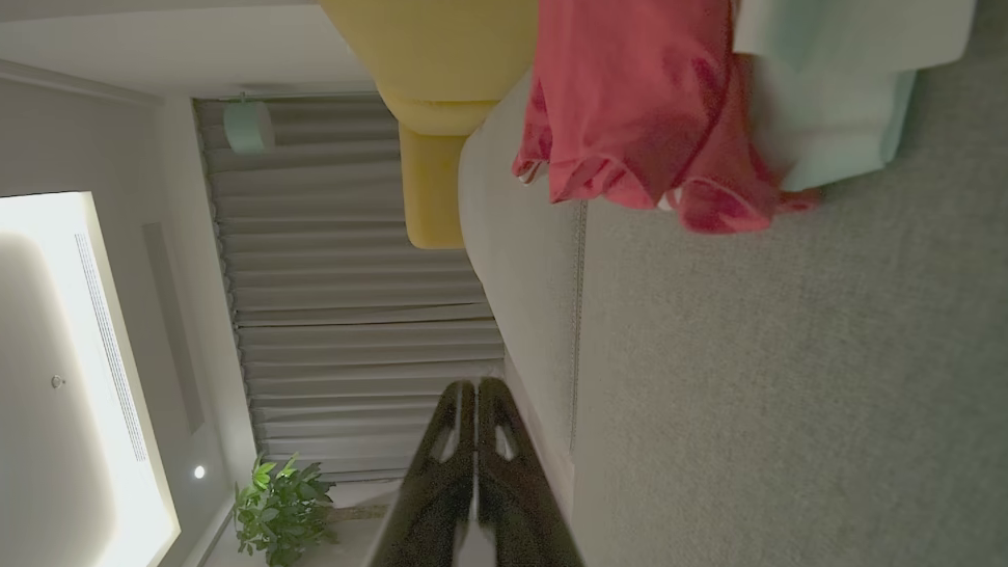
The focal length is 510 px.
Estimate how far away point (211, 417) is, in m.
3.905
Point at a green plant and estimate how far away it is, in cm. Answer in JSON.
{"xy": [283, 505], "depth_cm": 330.4}
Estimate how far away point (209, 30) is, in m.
1.755
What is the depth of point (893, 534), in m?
0.125
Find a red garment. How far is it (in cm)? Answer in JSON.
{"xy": [638, 131], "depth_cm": 14.1}
